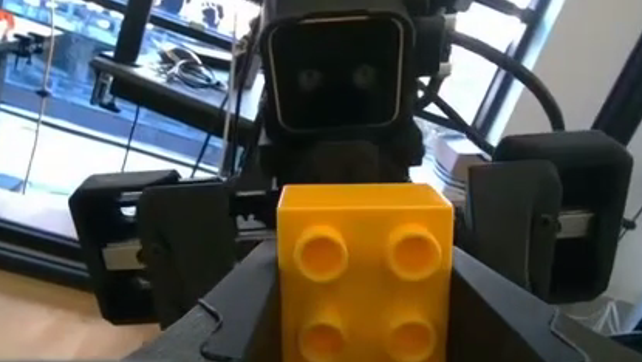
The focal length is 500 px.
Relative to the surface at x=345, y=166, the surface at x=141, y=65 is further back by 87 centimetres.
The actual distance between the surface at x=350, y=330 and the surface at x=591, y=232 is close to 14 centimetres.
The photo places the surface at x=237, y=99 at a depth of 101 centimetres.
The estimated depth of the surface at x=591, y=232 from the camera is 19 centimetres.
